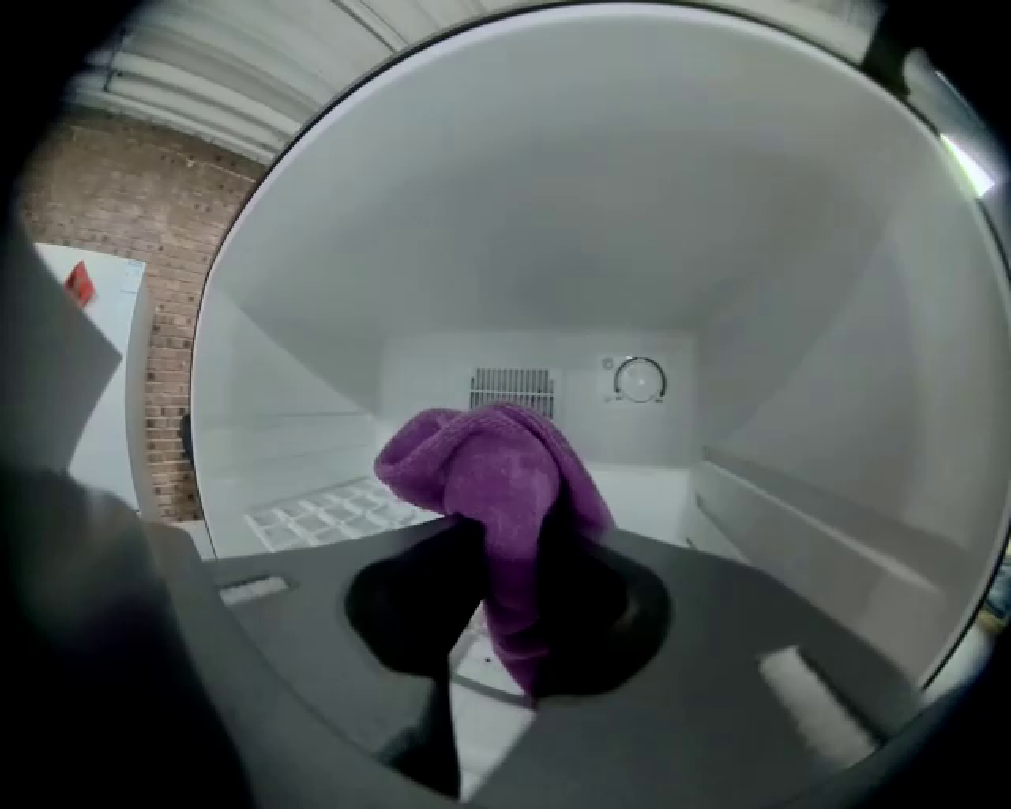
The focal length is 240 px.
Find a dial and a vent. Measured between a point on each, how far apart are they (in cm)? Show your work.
Dial: pixel (638, 378), depth ≈ 18.6 cm
Vent: pixel (511, 389), depth ≈ 22.3 cm
Difference in the image plane ≈ 10.8 cm
Depth difference = 22.3 − 18.6 = 3.7 cm
Total distance = √(difference in the image plane² + depth difference²) = √(10.8² + 3.7²) = 11.4 cm
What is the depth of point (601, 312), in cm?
16.1
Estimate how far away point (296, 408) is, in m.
0.183
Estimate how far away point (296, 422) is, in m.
0.183
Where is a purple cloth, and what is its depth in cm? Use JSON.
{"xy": [496, 490], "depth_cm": 8.6}
